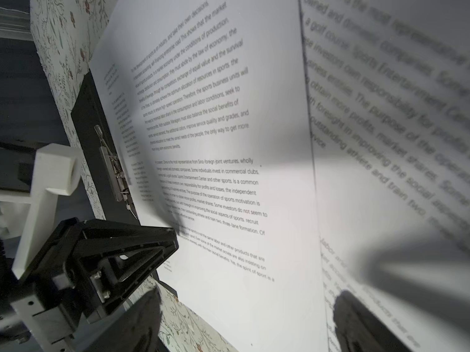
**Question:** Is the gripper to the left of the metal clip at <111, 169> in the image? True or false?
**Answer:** False

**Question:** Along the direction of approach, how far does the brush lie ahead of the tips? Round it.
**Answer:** I don't see a brush.

